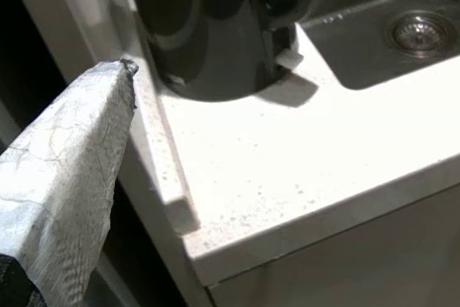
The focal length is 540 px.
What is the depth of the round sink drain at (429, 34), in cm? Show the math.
Actual span ≈ 10.8 cm
Edges: (387, 34), (455, 34)
Span in the image = 455 - 387 = 68 px
Distance = focal length × actual span / span in the image = 540 × 10.8 / 68 = 85.8 cm
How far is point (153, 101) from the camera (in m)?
0.436
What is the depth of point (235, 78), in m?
0.473
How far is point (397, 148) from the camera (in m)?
0.434
